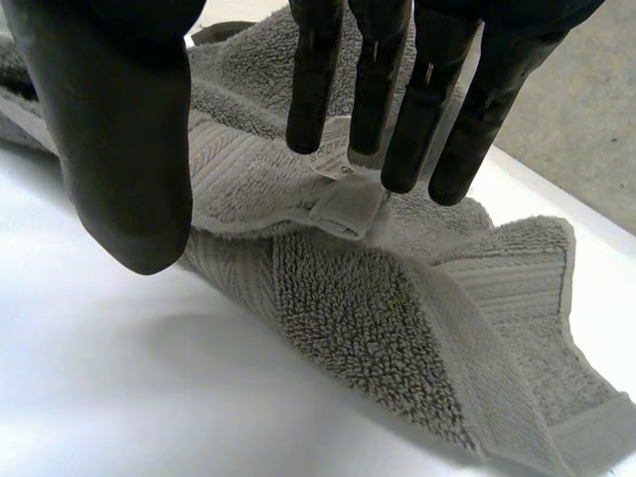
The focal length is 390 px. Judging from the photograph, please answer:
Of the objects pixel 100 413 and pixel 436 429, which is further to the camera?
pixel 436 429

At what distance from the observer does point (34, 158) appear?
0.177 metres

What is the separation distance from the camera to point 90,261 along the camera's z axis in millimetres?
148

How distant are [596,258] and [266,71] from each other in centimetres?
39.1

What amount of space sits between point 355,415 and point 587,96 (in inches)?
28.27

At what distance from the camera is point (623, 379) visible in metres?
0.242

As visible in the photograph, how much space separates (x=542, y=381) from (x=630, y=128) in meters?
0.592

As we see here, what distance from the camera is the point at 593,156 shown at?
2.039 feet

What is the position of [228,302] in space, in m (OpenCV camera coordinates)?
(-0.034, 0.026, 0.153)

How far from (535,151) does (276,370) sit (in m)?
0.726

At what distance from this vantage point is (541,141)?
69.2cm

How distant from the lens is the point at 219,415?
4.71 inches

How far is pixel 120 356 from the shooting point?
0.408ft

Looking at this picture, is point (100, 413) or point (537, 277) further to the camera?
point (537, 277)

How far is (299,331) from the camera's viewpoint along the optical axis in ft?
0.483

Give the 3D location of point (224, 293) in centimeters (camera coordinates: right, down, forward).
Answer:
(-3.6, 2.3, 15.6)

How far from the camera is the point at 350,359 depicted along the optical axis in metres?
0.144

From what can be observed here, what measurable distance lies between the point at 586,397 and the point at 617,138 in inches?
22.97

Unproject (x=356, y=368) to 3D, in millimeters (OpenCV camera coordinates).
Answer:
(15, 49, 143)

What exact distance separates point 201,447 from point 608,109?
745 millimetres

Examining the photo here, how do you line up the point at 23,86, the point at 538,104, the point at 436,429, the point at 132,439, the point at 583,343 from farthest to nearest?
the point at 538,104
the point at 583,343
the point at 23,86
the point at 436,429
the point at 132,439

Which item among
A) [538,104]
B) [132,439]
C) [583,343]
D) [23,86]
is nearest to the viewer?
[132,439]
